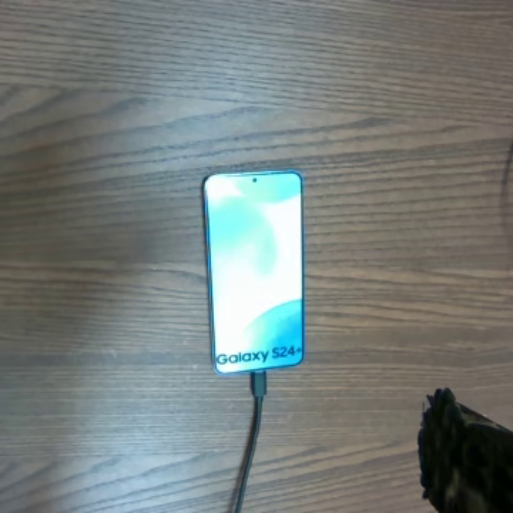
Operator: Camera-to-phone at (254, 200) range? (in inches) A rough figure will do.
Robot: roughly 14 inches
